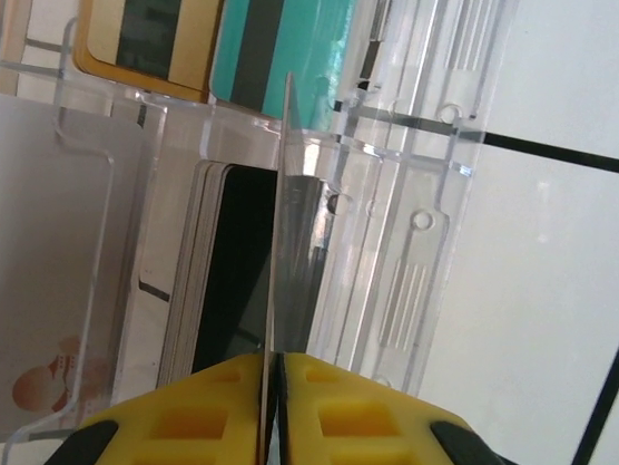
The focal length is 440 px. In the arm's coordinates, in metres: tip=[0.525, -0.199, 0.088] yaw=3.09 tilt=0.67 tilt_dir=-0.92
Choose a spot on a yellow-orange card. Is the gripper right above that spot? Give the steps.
Yellow-orange card: pixel (147, 10)
Spot straight below the gripper: (367, 314)
Gap right in the picture ≈ -0.027 m
Gap up in the picture ≈ 0.080 m
Picture right, in the arm's axes = (cos(yaw), sin(yaw)) = (cos(3.09), sin(3.09)) = (-0.999, 0.052)
Picture up, in the arm's axes = (-sin(yaw), cos(yaw)) = (-0.052, -0.999)
Move = gap right × picture right + gap up × picture up = -0.027 × (-0.999, 0.052) + 0.080 × (-0.052, -0.999) = (0.023, -0.081) m
Target = tip + move = (0.525, -0.199) + (0.023, -0.081) = (0.548, -0.280) m
Length of the move = √(0.023² + (-0.081)²) = 0.084 m
Lined up (within 0.02 m)? 0.084 ≥ 0.02, so no
